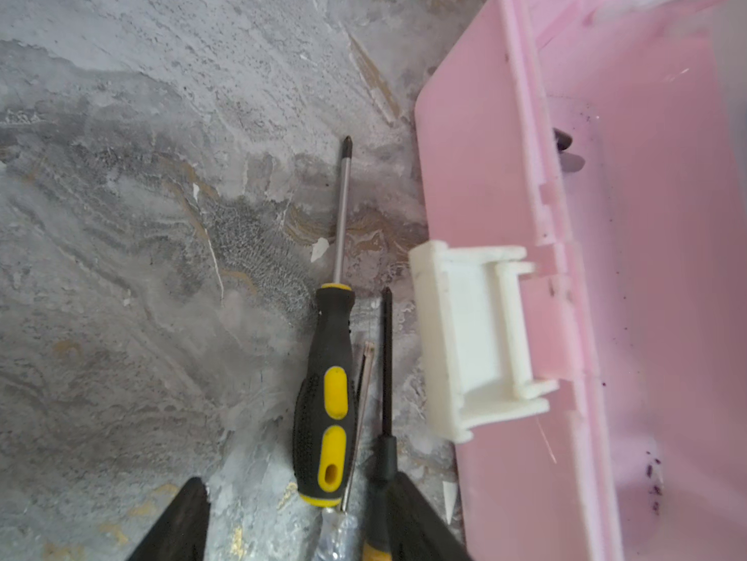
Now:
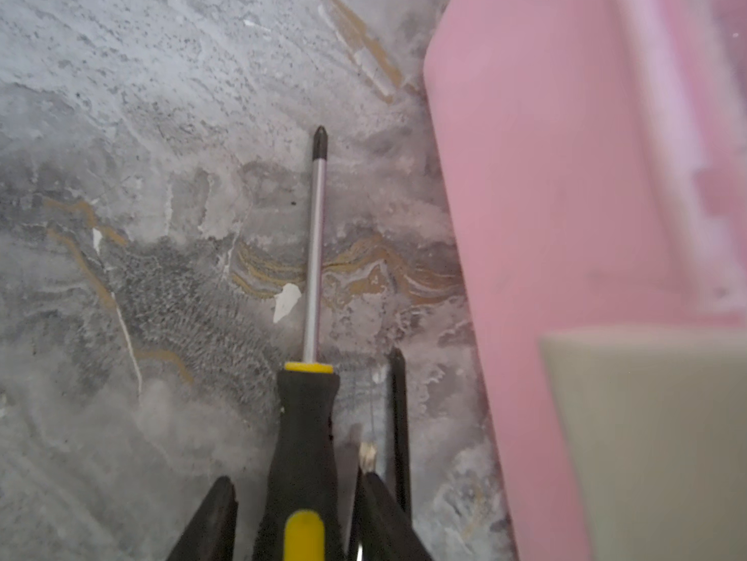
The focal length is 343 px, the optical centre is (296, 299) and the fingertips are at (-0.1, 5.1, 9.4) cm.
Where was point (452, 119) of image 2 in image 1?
[431, 145]
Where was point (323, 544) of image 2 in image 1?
[346, 386]
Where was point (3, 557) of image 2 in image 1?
[127, 397]
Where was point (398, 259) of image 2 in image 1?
[391, 230]
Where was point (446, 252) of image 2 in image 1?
[420, 230]
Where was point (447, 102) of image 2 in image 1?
[429, 133]
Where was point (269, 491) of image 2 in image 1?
[310, 363]
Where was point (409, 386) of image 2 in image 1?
[393, 312]
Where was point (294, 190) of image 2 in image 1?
[327, 176]
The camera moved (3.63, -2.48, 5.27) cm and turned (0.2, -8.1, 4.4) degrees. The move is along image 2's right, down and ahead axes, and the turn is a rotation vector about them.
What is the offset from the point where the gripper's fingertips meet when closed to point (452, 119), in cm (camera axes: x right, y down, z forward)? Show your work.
In image 1: (431, 145)
Lens distortion: small, but non-square pixels can throw off triangulation
Depth by eye ~ 10.8 cm
Right of the camera ~ 4.9 cm
Down from the camera ~ -5.3 cm
Offset = (right, down, depth) - fingertips = (4.9, -5.3, 10.8) - (-0.1, 5.1, 9.4) = (5.0, -10.4, 1.4) cm
Is that point where the fingertips would close? no
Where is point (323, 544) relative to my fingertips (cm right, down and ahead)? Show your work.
In image 1: (346, 386)
Lens distortion: small
With the camera's turn undone = (346, 386) rotated by (-0.2, 8.1, -4.4) degrees = (404, 384)
Disparity in y = 384 - 544 = -160 px
Pixels from centre = 384 - 299 = 85 px
Depth = (focal length * move down - pixels from centre * move ahead) / disparity = (343 * (-2.48) - 85 * 5.27) / (-160) = (-850.64 - 447.95) / (-160) = -1298.59 / (-160) = 8.1 cm
Right of the camera ~ 0.6 cm
Down from the camera ~ 5.4 cm
Offset = (right, down, depth) - fingertips = (0.6, 5.4, 8.1) - (-0.1, 5.1, 9.4) = (0.7, 0.3, -1.3) cm
Is that point where the fingertips would close? yes
